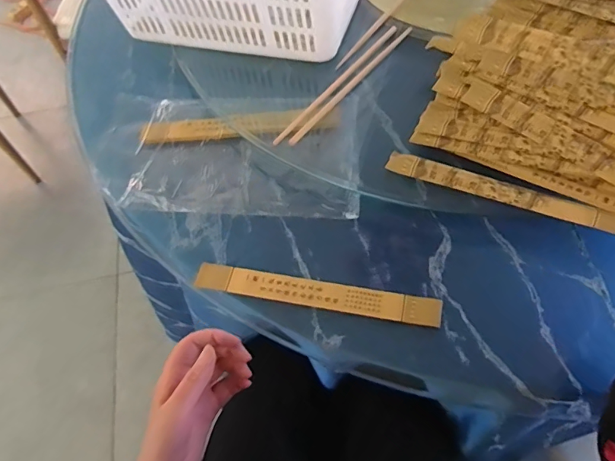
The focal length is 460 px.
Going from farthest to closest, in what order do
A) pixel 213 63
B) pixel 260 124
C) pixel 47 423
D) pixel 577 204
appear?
1. pixel 47 423
2. pixel 213 63
3. pixel 260 124
4. pixel 577 204

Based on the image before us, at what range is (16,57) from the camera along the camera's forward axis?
182.5cm

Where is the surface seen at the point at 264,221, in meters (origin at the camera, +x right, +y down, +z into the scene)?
(-0.049, -0.010, 0.536)

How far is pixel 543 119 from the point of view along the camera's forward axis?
0.468m

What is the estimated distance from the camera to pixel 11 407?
116.8cm

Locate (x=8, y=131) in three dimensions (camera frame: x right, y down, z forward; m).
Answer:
(-1.028, -0.340, 1.615)

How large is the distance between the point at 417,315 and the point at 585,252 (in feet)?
0.627

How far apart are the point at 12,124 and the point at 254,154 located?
4.719 ft

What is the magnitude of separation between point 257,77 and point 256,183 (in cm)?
18.3

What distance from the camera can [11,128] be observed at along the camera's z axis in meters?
1.618

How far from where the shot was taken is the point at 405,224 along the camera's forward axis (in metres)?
0.514

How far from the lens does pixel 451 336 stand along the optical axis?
0.447 metres

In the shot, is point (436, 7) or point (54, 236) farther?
point (54, 236)

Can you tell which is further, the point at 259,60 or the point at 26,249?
the point at 26,249

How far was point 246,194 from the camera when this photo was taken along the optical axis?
556 millimetres

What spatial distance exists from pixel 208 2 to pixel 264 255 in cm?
32.4

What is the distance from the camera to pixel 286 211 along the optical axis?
1.768 ft

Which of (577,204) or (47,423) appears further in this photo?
(47,423)

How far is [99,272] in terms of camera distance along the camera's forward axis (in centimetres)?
135.8

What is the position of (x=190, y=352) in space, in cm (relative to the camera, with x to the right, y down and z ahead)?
(-10.8, 11.4, 42.6)

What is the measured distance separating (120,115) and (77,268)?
2.965 ft

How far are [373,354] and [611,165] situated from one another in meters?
0.293

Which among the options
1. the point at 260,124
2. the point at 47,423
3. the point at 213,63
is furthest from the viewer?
the point at 47,423
